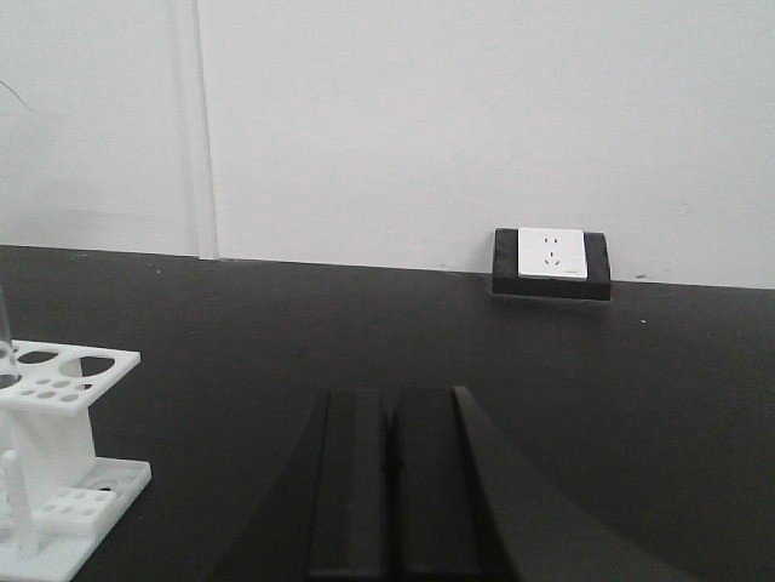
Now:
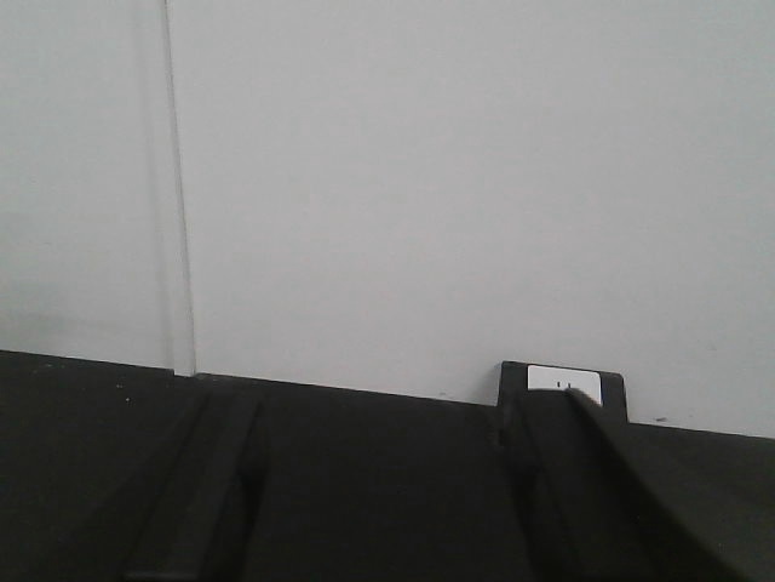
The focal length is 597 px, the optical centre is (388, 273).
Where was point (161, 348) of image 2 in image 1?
[186, 237]
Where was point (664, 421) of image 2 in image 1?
[644, 277]
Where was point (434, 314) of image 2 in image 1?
[432, 188]
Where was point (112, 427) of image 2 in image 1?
[146, 287]
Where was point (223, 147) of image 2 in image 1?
[239, 39]
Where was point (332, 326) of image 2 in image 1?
[341, 206]
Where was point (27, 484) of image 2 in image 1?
[75, 317]
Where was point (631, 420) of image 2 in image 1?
[613, 277]
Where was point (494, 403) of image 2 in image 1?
[489, 269]
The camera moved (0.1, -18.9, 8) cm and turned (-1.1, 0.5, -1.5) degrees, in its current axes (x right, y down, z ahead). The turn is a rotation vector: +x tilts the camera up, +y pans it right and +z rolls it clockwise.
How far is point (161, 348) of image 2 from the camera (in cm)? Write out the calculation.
In image 1: (186, 237)
Lens distortion: small
Without the rotation = (186, 237) rotated by (1.1, -0.5, 1.5) degrees = (181, 220)
Parallax in y = 220 − 348 = -128 px
Pixels from centre = 220 − 273 = -53 px
Depth = (focal length × move down − pixels from centre × move ahead) ÷ parallax = (597 × (-18.9) − (-53) × 8) ÷ (-128) = (-11283.3 − (-424)) ÷ (-128) = -10859.3 ÷ (-128) = 84.8 cm
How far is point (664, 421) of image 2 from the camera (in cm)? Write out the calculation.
In image 1: (644, 277)
Lens distortion: small
Without the rotation = (644, 277) rotated by (1.1, -0.5, 1.5) degrees = (638, 272)
Parallax in y = 272 − 421 = -149 px
Pixels from centre = 272 − 273 = -1 px
Depth = (focal length × move down − pixels from centre × move ahead) ÷ parallax = (597 × (-18.9) − (-1) × 8) ÷ (-149) = (-11283.3 − (-8)) ÷ (-149) = -11275.3 ÷ (-149) = 75.7 cm
